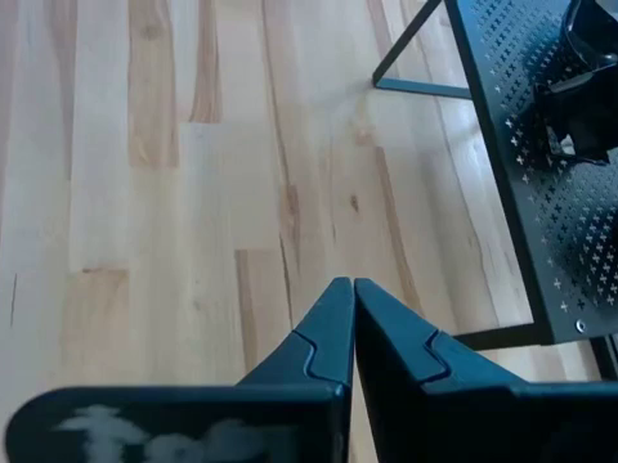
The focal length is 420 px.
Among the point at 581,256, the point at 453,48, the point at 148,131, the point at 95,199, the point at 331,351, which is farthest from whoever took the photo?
the point at 453,48

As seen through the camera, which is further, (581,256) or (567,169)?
(567,169)

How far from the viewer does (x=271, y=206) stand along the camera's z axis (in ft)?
1.319

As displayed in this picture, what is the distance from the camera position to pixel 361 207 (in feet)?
1.424

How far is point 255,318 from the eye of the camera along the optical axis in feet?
1.194

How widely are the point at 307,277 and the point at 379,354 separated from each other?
0.313m

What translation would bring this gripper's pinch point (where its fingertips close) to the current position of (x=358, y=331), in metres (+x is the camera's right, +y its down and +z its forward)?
(-0.003, 0.003, -0.019)

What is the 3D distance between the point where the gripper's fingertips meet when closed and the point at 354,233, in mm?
316

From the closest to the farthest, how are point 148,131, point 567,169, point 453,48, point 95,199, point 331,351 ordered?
1. point 331,351
2. point 567,169
3. point 95,199
4. point 148,131
5. point 453,48

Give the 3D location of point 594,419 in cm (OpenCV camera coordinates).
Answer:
(2.5, 1.7, 3.6)

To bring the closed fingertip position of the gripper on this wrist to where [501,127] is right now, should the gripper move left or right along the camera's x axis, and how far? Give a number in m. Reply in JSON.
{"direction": "right", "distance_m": 0.135}

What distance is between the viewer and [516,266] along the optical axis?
0.477 metres

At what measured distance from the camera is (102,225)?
0.348 metres

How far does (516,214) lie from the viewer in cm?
29.7

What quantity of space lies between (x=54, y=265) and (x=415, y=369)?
0.340m

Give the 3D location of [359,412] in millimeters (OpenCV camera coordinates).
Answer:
(45, 159, 367)

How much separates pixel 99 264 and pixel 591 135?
40.4cm

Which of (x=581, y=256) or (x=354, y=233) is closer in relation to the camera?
(x=581, y=256)

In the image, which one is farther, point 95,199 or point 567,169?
point 95,199

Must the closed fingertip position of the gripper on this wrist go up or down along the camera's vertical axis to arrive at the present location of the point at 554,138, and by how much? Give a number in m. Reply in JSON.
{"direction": "up", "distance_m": 0.092}

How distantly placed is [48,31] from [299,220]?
11.32 inches

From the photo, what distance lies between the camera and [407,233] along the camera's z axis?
1.453 ft

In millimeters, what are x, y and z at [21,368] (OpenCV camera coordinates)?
(-203, 97, 300)

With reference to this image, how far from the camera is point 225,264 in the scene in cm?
37.1

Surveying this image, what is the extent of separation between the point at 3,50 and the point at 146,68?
0.115 meters

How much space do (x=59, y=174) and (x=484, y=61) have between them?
362 mm

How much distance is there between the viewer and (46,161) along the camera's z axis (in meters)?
0.350
